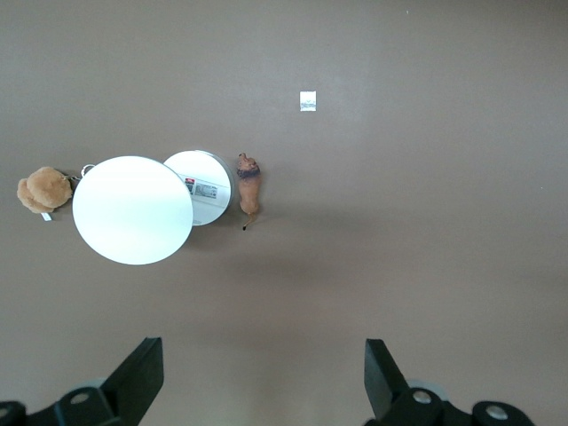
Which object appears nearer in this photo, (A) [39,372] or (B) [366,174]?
(B) [366,174]

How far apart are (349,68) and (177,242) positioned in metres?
0.368

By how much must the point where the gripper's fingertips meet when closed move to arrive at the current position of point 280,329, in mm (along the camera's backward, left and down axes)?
(-458, 0, 142)

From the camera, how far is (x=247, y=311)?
24.21 inches

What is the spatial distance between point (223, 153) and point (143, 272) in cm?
25.2

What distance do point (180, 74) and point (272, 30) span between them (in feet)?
0.508

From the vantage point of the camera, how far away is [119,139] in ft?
1.809

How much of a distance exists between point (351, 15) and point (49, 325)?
736 millimetres

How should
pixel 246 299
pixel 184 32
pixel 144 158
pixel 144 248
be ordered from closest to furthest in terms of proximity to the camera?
pixel 144 158 → pixel 144 248 → pixel 184 32 → pixel 246 299

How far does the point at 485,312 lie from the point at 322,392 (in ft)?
1.091

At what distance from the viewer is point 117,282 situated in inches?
23.78

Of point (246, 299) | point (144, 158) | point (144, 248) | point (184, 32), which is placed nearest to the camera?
point (144, 158)

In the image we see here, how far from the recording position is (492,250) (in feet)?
1.934

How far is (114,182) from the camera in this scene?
13.55 inches

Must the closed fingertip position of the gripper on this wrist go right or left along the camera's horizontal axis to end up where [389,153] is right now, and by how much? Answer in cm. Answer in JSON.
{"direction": "right", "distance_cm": 17.6}

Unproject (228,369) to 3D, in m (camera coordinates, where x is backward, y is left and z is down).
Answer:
(-0.640, 0.109, 0.286)

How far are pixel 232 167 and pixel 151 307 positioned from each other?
292 millimetres

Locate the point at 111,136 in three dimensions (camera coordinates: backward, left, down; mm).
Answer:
(-550, 282, -130)

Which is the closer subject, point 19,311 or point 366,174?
point 366,174

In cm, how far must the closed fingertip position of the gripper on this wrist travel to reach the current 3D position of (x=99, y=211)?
26.6

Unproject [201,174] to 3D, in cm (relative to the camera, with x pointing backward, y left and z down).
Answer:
(-53.2, 13.2, -6.6)

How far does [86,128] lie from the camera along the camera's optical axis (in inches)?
21.56

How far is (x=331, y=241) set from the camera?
23.11 inches

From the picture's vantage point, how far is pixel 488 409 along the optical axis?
0.318 ft

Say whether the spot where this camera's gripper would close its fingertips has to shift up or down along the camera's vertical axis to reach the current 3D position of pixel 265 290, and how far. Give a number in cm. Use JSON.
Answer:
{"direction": "down", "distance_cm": 6.8}

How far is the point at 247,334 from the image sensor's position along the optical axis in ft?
2.047
